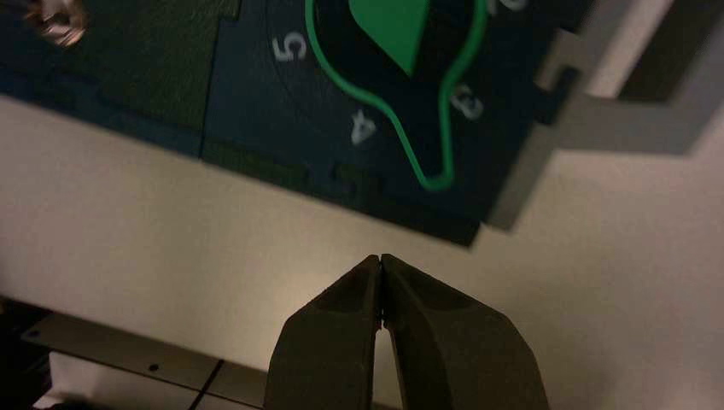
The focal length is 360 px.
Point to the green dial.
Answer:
[397, 26]

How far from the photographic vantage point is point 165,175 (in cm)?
23.0

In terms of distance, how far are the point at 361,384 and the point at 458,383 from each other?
0.019 metres

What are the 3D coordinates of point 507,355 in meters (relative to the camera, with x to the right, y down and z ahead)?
(0.029, 0.030, 0.071)

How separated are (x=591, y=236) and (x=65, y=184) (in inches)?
13.28

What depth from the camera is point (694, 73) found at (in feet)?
0.589

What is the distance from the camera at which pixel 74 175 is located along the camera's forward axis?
237 mm

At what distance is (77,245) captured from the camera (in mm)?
258

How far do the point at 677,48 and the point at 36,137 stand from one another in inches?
14.47

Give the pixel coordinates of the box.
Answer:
[248, 112]

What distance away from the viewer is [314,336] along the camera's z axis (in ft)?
0.250

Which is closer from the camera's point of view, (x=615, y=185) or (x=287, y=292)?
(x=615, y=185)

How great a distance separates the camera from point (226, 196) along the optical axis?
0.757 feet

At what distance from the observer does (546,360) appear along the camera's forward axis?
0.252 metres

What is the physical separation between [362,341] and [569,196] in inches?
7.17

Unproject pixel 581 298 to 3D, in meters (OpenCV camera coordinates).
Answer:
(0.142, 0.062, 0.231)

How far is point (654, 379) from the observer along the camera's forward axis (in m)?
0.248

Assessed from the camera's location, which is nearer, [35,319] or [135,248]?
[135,248]

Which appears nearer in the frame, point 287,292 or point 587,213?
point 587,213
